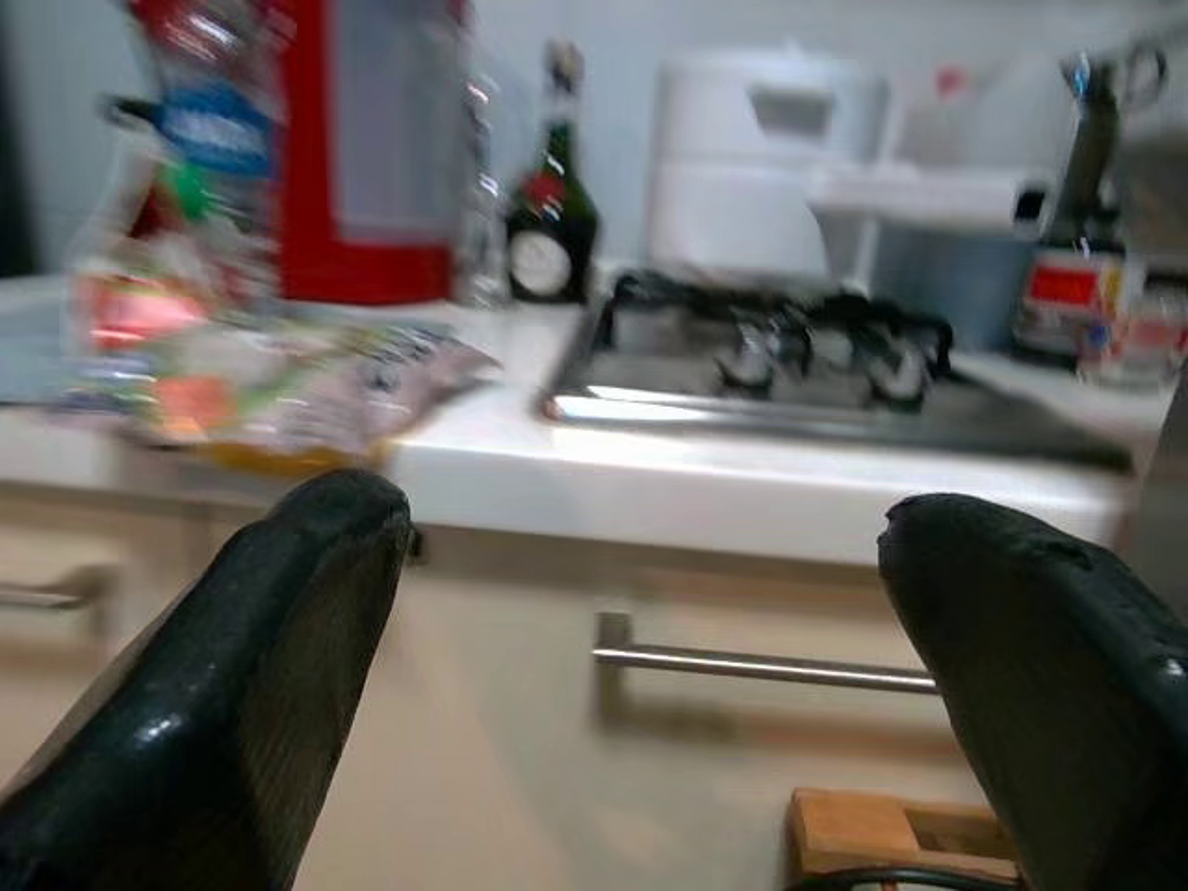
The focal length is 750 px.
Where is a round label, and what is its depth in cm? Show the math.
Pixel: (542, 264)
Endpoints: (513, 238), (562, 286)
Size in pixels = √((562 - 513)² + (286 - 238)²) = 69 px
Physical size ≈ 6.4 cm
Depth = focal length × physical size / size in pixels = 750 × 6.4 / 69 = 69.6 cm
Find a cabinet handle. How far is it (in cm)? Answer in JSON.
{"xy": [617, 648], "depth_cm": 33.0}
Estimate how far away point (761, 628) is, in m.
0.338
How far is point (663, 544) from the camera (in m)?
0.314
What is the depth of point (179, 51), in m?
0.390
